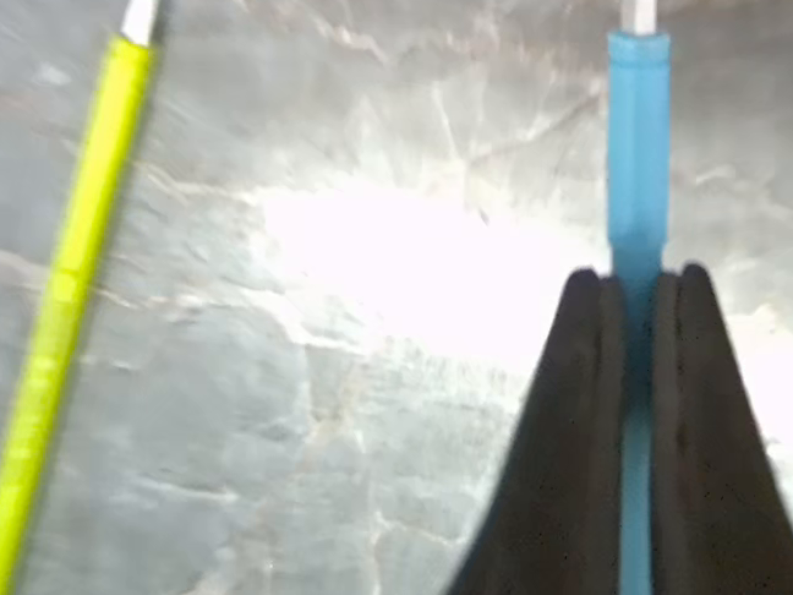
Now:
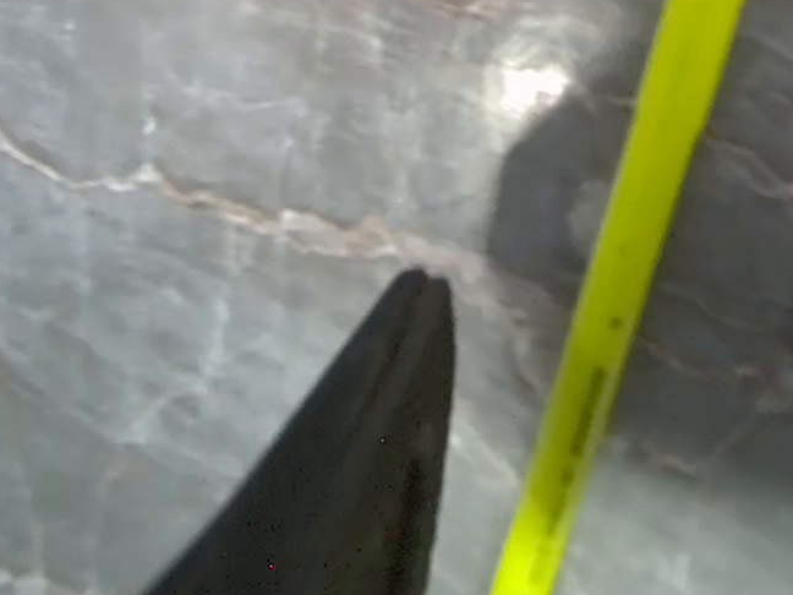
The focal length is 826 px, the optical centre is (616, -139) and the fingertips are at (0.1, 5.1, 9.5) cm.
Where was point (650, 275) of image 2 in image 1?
[99, 246]
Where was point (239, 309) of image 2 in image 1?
out of view
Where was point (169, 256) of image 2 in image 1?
out of view
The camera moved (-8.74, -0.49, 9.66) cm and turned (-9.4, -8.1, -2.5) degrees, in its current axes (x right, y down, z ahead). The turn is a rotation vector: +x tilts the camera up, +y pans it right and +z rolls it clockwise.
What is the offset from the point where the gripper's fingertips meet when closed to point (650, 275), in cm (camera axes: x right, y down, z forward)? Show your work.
Match in image 1: (99, 246)
Lens distortion: small
With the camera's turn undone = (99, 246) rotated by (9.4, 8.1, 2.5) degrees = (261, 53)
Disparity in x = 261 - 650 = -389 px
Pixels from centre = 261 - 616 = -355 px
Depth = (focal length * move right - pixels from centre * move ahead) / disparity = (826 * (-8.74) - (-355) * 9.66) / (-389) = (-7219.24 - (-3429.3)) / (-389) = -3789.94 / (-389) = 9.7 cm
Right of the camera ≈ 0.4 cm
Down from the camera ≈ 4.6 cm
Offset = (right, down, depth) - fingertips = (0.4, 4.6, 9.7) - (0.1, 5.1, 9.5) = (0.3, -0.5, 0.2) cm
Between the fingers? yes
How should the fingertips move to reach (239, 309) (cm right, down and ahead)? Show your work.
Match in image 1: out of view, so can't triangulate
Estimated depth ≈ 11.5 cm
Right of the camera ≈ -5.3 cm
Down from the camera ≈ 5.8 cm
Offset = (right, down, depth) - fingertips = (-5.3, 5.8, 11.5) - (0.1, 5.1, 9.5) = (-5.4, 0.7, 2.0) cm
Between the fingers? no
